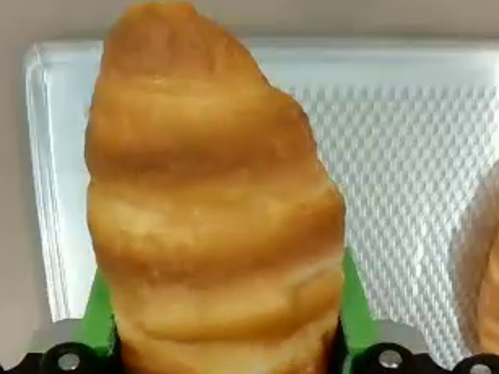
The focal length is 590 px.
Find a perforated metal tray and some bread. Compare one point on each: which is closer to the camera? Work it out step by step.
Perforated metal tray: pixel (428, 129), depth ≈ 32.6 cm
Bread: pixel (215, 207), depth ≈ 9.9 cm
Comparison: 9.9 < 32.6
Closer to the camera: bread
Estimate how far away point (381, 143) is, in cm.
32.6
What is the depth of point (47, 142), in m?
0.308
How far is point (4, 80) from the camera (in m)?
0.301
